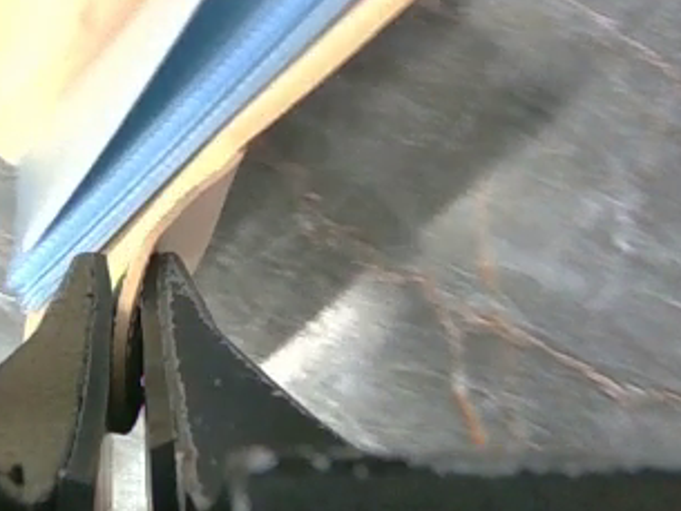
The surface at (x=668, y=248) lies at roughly nineteen centimetres from the camera.
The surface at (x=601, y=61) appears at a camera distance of twenty centimetres.
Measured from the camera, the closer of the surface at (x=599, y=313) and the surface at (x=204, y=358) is the surface at (x=204, y=358).
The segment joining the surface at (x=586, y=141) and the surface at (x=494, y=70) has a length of two centimetres.
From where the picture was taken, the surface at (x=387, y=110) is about twenty-one centimetres away.
